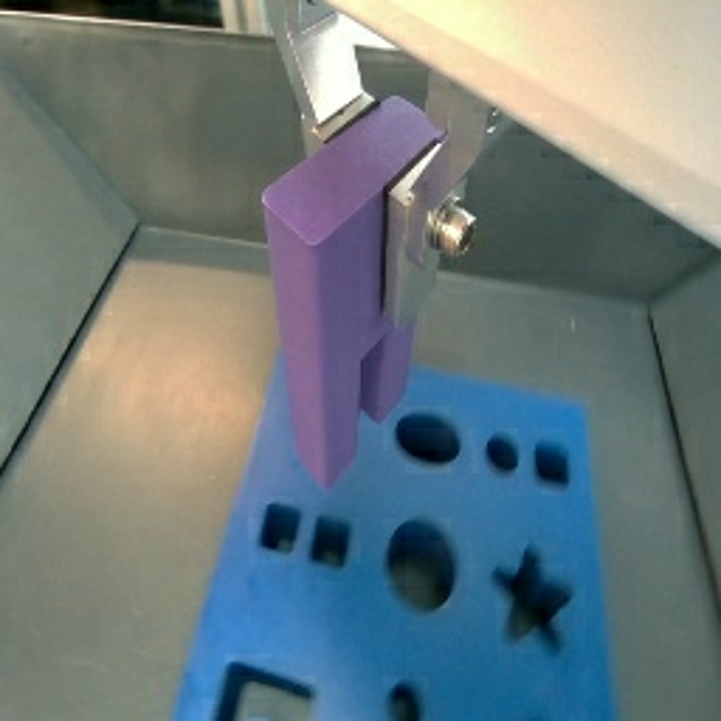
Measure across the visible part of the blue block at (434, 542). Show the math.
True size ~ 22.9 cm
Edge pixels: (226, 542), (595, 542)
Apparent size = 595 - 226 = 369 px
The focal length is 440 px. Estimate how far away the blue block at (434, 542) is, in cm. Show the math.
Distance from the camera = focal length * true size / apparent size = 440 * 22.9 / 369 = 27.3 cm
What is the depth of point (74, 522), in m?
0.329
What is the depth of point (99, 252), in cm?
44.9
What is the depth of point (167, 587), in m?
0.307
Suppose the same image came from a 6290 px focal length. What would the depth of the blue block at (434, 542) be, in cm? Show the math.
Distance from the camera = focal length * true size / apparent size = 6290 * 22.9 / 369 = 390.4 cm
